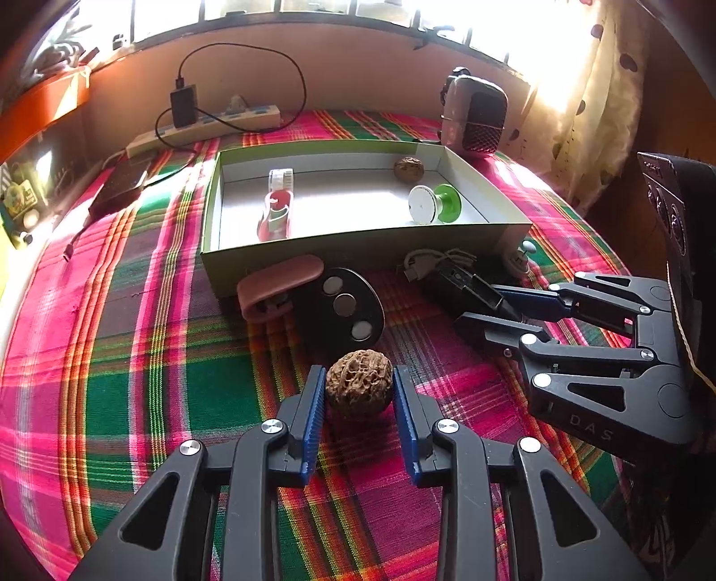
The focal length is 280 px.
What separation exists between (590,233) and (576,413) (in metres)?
0.387

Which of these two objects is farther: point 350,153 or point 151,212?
point 350,153

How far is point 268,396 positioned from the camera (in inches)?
4.69

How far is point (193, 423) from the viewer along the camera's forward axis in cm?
10.4

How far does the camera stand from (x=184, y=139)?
11.63 inches

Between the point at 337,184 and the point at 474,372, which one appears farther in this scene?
the point at 337,184

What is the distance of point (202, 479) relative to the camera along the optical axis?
5.7 cm

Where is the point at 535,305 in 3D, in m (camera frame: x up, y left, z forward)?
(-0.001, -0.106, 0.141)

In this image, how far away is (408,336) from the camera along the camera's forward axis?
0.150 meters

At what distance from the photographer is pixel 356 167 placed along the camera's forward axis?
10.16 inches

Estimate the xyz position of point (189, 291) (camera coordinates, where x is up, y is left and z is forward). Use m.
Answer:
(0.007, 0.103, 0.147)

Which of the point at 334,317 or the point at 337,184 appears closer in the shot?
the point at 334,317

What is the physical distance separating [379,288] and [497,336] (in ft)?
0.247

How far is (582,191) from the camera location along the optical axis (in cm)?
59.0

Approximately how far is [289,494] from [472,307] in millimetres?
135

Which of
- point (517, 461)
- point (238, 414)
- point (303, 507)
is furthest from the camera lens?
point (238, 414)

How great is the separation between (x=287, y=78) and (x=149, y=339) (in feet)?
1.648

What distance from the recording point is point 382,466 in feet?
0.346

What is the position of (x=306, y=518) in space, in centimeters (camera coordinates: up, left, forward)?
(-8.9, 2.1, 8.7)

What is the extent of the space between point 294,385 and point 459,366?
8.8 centimetres

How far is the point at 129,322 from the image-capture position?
0.127m

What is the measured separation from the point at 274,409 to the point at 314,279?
65 millimetres

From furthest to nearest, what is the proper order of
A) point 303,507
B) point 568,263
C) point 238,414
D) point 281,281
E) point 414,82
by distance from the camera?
point 414,82 → point 568,263 → point 281,281 → point 238,414 → point 303,507
